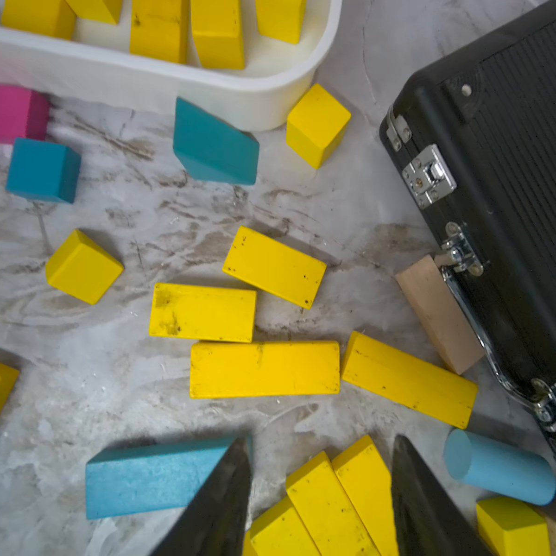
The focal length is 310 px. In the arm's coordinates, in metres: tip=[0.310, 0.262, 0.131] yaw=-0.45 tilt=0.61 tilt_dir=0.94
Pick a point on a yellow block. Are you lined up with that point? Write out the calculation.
Yellow block: at (382, 369)
Where the gripper would land if lowered vertically: (303, 386)
Gap right in the image ≈ 0.050 m
Gap up in the image ≈ 0.009 m
Image right, in the arm's axes = (cos(yaw), sin(yaw)) = (cos(-0.45), sin(-0.45)) = (0.900, -0.435)
Image up, in the arm's axes = (-sin(yaw), cos(yaw)) = (0.435, 0.900)
Move = gap right × image right + gap up × image up = 0.050 × (0.900, -0.435) + 0.009 × (0.435, 0.900) = (0.049, -0.014) m
Target = tip + move = (0.310, 0.262) + (0.049, -0.014) = (0.359, 0.248) m
Length of the move = √(0.049² + (-0.014)²) = 0.051 m
Lined up (within 0.02 m)? 0.051 ≥ 0.02, so no
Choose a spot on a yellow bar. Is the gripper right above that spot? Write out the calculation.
Yellow bar: at (274, 367)
Where the gripper would land if lowered vertically: (303, 386)
Gap right in the image ≈ -0.019 m
Gap up in the image ≈ 0.011 m
Image right, in the arm's axes = (cos(yaw), sin(yaw)) = (cos(-0.45), sin(-0.45)) = (0.900, -0.435)
Image up, in the arm's axes = (-sin(yaw), cos(yaw)) = (0.435, 0.900)
Move = gap right × image right + gap up × image up = -0.019 × (0.900, -0.435) + 0.011 × (0.435, 0.900) = (-0.012, 0.018) m
Target = tip + move = (0.310, 0.262) + (-0.012, 0.018) = (0.298, 0.280) m
Length of the move = √((-0.012)² + 0.018²) = 0.022 m
Lined up (within 0.02 m)? 0.022 ≥ 0.02, so no
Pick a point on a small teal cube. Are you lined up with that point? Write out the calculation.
Small teal cube: at (45, 165)
Where the gripper would land if lowered vertically: (303, 386)
Gap right in the image ≈ -0.153 m
Gap up in the image ≈ 0.122 m
Image right, in the arm's axes = (cos(yaw), sin(yaw)) = (cos(-0.45), sin(-0.45)) = (0.900, -0.435)
Image up, in the arm's axes = (-sin(yaw), cos(yaw)) = (0.435, 0.900)
Move = gap right × image right + gap up × image up = -0.153 × (0.900, -0.435) + 0.122 × (0.435, 0.900) = (-0.085, 0.176) m
Target = tip + move = (0.310, 0.262) + (-0.085, 0.176) = (0.225, 0.438) m
Length of the move = √((-0.085)² + 0.176²) = 0.195 m
Lined up (within 0.02 m)? 0.195 ≥ 0.02, so no
